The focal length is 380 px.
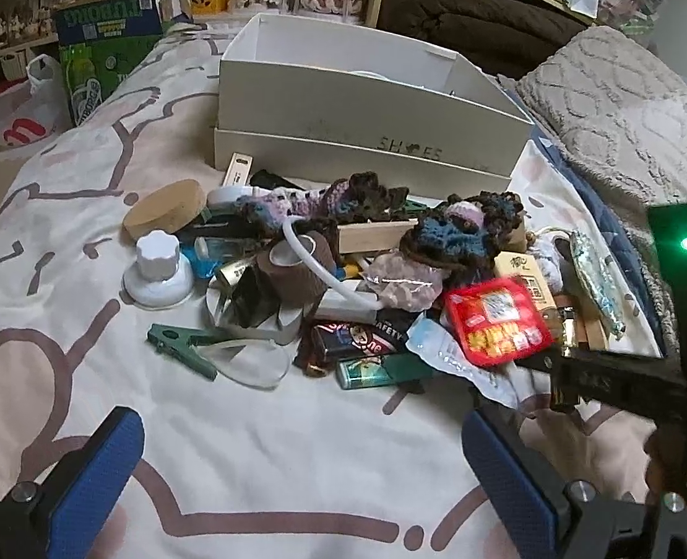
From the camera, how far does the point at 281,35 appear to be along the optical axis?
0.460 metres

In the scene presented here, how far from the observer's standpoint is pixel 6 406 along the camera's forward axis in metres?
0.143

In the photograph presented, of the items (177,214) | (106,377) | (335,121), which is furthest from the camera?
(335,121)

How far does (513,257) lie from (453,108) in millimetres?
144

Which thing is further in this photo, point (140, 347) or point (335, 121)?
point (335, 121)

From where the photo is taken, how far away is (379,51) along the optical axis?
48.8 cm

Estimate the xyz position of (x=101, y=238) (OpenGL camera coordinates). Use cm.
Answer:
(-17.9, 3.3, -24.1)

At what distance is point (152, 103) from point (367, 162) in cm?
29.6

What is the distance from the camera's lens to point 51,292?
0.204 meters

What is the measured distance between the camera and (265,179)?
1.108ft

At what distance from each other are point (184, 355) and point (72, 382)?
71 mm

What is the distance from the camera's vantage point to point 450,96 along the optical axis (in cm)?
30.4

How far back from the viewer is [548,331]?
0.748 ft

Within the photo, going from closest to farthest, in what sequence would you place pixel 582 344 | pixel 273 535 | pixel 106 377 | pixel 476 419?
1. pixel 476 419
2. pixel 273 535
3. pixel 106 377
4. pixel 582 344

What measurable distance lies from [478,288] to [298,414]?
14.6 cm

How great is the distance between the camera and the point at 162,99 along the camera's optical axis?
1.401 ft

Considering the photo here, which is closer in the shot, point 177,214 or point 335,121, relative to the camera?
point 177,214

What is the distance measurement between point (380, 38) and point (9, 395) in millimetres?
586

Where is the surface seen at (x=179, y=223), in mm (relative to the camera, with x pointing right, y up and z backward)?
(-114, 40, -246)

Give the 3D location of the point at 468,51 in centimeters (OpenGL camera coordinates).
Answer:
(32.3, 56.2, -78.2)

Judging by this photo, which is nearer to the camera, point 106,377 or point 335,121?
point 106,377

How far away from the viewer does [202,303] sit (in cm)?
24.3

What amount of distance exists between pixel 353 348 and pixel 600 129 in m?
0.595
